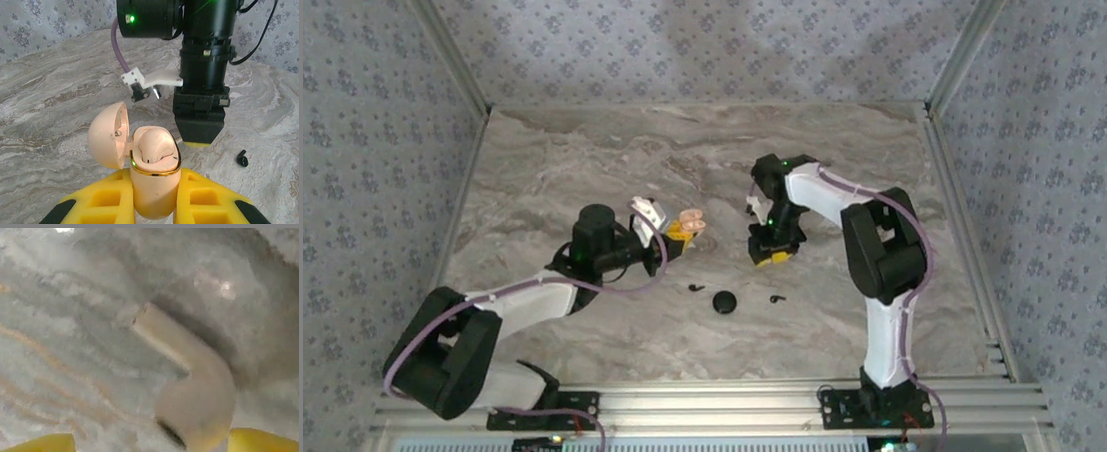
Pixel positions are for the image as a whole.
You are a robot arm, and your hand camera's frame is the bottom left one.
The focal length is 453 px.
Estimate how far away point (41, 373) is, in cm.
10.8
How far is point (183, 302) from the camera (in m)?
0.088
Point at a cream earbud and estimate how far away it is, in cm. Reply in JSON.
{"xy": [192, 391], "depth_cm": 8.9}
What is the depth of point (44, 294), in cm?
9.4
